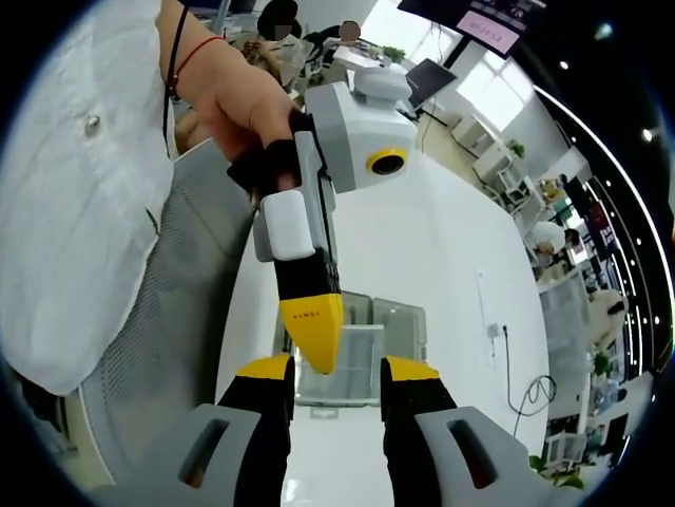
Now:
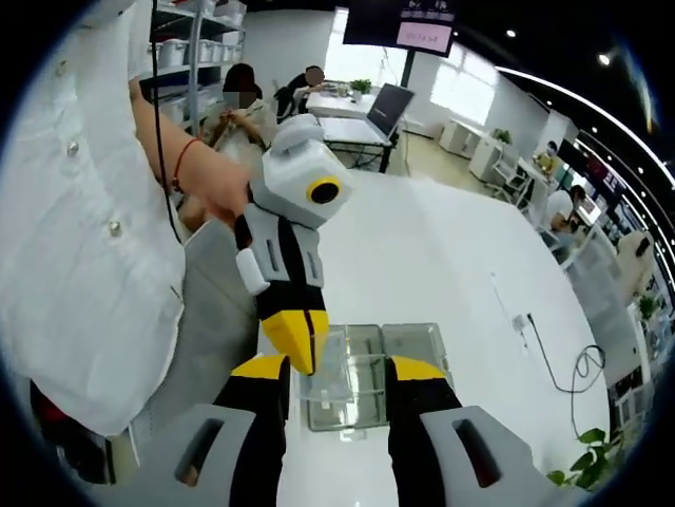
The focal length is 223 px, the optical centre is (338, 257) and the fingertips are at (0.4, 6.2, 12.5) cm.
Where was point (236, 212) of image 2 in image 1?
[267, 137]
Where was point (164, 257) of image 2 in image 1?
[146, 172]
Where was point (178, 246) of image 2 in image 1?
[167, 162]
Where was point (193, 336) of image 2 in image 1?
[162, 273]
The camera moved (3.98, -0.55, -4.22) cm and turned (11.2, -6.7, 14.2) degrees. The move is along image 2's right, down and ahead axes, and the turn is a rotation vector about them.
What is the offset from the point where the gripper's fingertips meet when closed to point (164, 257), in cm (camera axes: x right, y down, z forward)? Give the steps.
In image 1: (146, 172)
Lens distortion: too large to triangulate
Depth ≈ 19.2 cm
Right of the camera ≈ -19.3 cm
Down from the camera ≈ -0.1 cm
From the fingertips = (right, down, depth) - fingertips = (-19.3, -0.1, 19.2) - (0.4, 6.2, 12.5) = (-19.7, -6.3, 6.7) cm
Between the fingers? no
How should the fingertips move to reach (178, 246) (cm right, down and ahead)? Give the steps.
In image 1: (167, 162)
Lens distortion: too large to triangulate
Depth ≈ 23.4 cm
Right of the camera ≈ -20.5 cm
Down from the camera ≈ -1.5 cm
From the fingertips = (right, down, depth) - fingertips = (-20.5, -1.5, 23.4) - (0.4, 6.2, 12.5) = (-20.9, -7.7, 10.9) cm
Between the fingers? no
